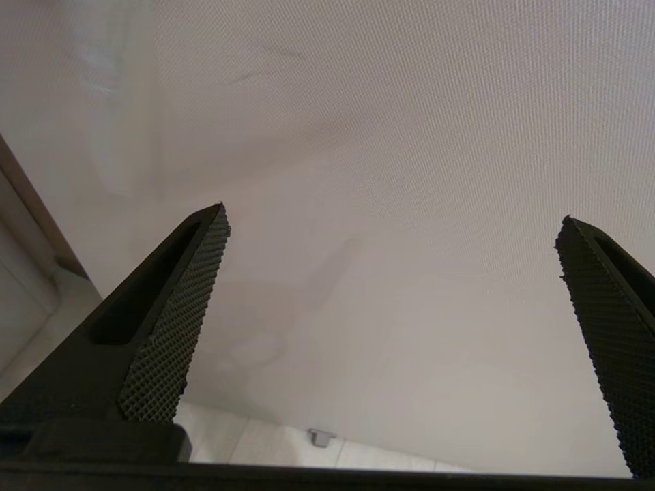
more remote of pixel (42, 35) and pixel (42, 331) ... pixel (42, 331)
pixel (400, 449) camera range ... 863 mm
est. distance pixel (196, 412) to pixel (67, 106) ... 708 mm
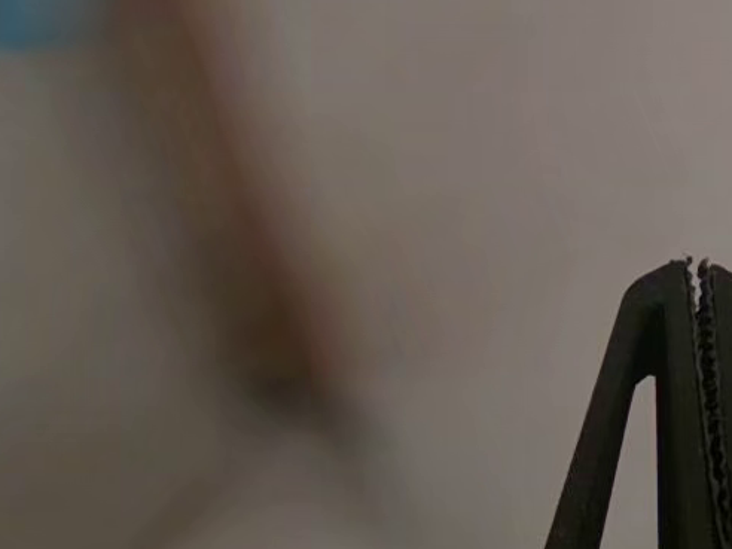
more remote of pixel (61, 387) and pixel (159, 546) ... pixel (159, 546)
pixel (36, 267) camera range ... 938 mm
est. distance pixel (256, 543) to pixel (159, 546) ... 116 mm
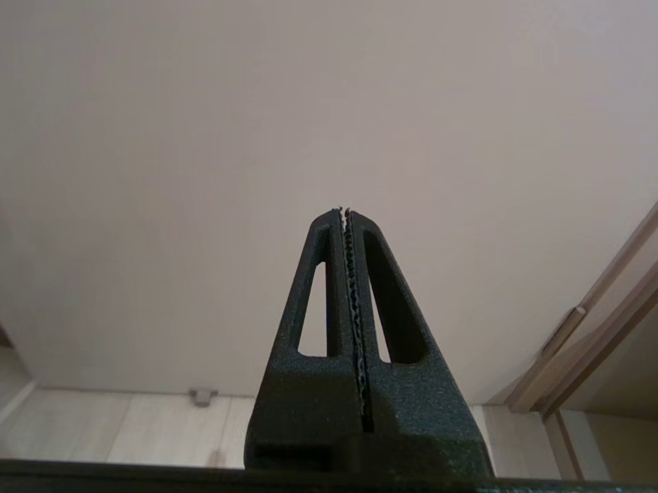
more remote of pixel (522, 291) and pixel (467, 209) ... pixel (522, 291)
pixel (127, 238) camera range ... 588 mm
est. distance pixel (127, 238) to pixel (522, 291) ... 584 mm
